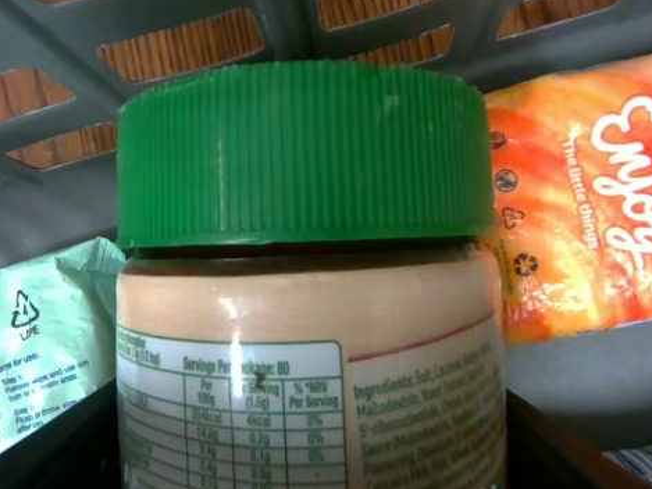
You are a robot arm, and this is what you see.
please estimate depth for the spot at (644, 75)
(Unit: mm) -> 92
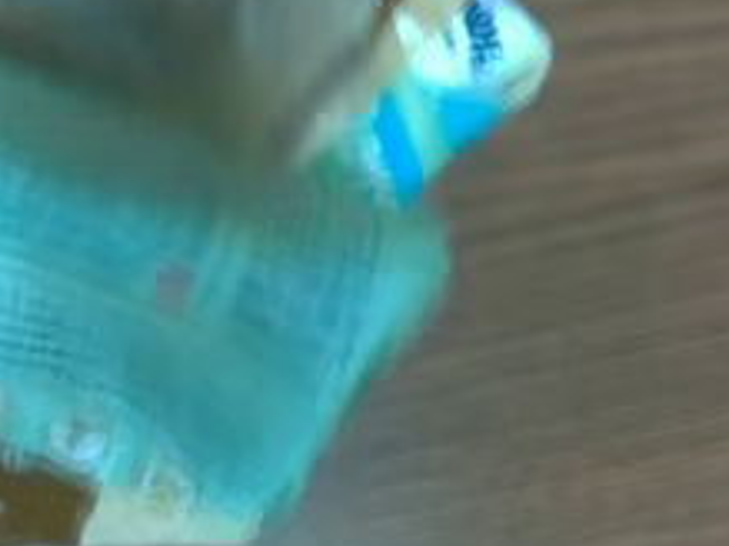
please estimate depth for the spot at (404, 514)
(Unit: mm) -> 275
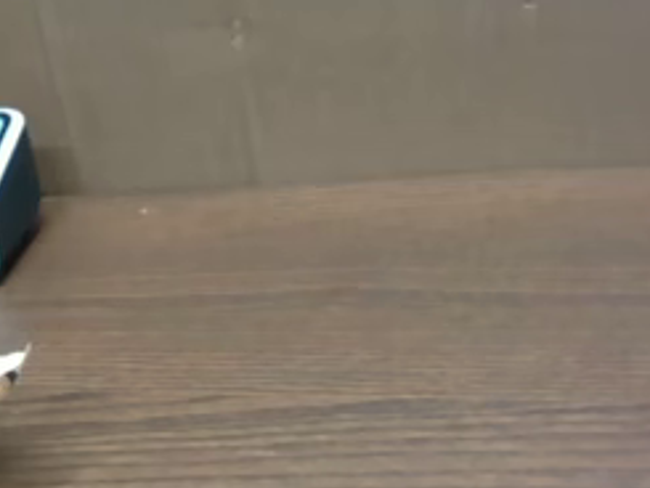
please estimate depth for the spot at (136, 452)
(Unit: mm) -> 392
